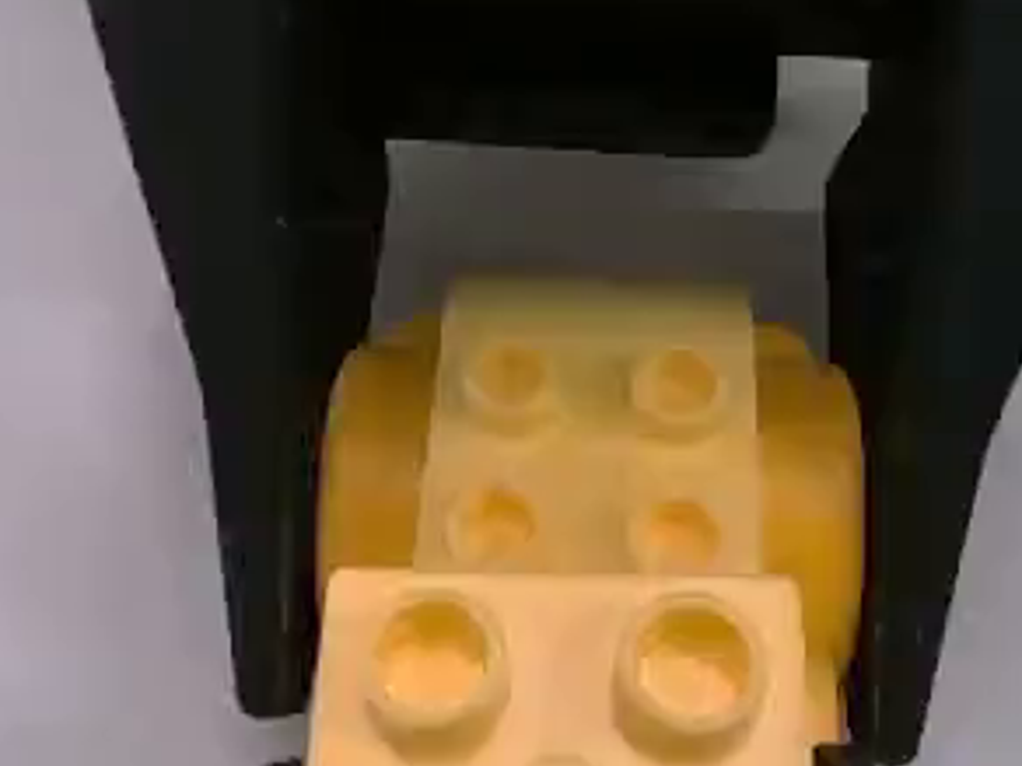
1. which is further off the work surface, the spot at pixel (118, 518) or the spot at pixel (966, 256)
It's the spot at pixel (966, 256).
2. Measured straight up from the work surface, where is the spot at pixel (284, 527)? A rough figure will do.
Its height is 34 mm.
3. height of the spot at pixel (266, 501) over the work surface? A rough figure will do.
Its height is 36 mm.
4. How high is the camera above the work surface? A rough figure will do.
The camera is at 153 mm.
